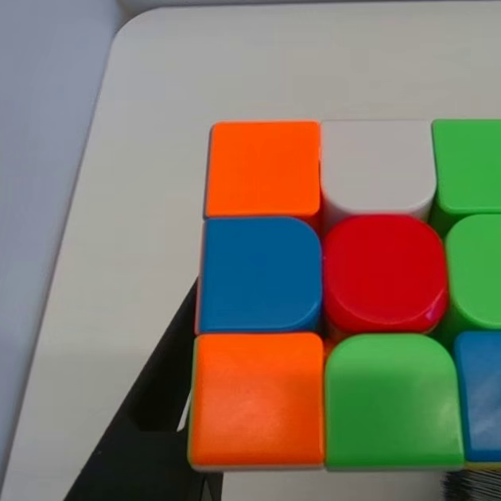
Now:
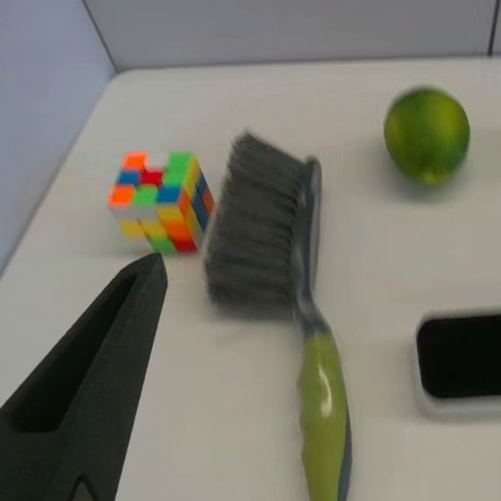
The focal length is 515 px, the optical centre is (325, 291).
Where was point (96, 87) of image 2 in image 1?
[97, 53]
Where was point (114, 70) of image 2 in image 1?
[123, 13]
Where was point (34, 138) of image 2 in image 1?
[11, 208]
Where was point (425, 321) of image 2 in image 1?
out of view
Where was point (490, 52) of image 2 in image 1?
out of view
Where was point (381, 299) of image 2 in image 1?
out of view
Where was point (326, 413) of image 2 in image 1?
out of view
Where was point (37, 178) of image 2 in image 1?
[29, 279]
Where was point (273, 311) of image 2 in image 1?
out of view
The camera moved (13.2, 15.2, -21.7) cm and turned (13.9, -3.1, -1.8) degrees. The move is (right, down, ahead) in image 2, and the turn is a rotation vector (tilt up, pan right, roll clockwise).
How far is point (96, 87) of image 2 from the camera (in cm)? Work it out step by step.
Same point in image 1: (97, 53)
Lens distortion: small
With the camera's turn undone = (97, 53) rotated by (-13.9, 3.1, 1.8) degrees = (150, 189)
Disparity in y = 189 - 87 = 102 px
Pixels from centre = 189 - 291 = -102 px
Depth = (focal length * move down - pixels from centre * move ahead) / disparity = (515 * 15.2 - (-102) * (-21.7)) / 102 = (7828 - 2213.4) / 102 = 5614.6 / 102 = 55.0 cm
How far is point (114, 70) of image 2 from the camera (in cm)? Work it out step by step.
Same point in image 1: (123, 13)
Lens distortion: small
With the camera's turn undone = (123, 13) rotated by (-13.9, 3.1, 1.8) degrees = (177, 157)
Disparity in y = 157 - 70 = 87 px
Pixels from centre = 157 - 291 = -134 px
Depth = (focal length * move down - pixels from centre * move ahead) / disparity = (515 * 15.2 - (-134) * (-21.7)) / 87 = (7828 - 2907.8) / 87 = 4920.2 / 87 = 56.6 cm
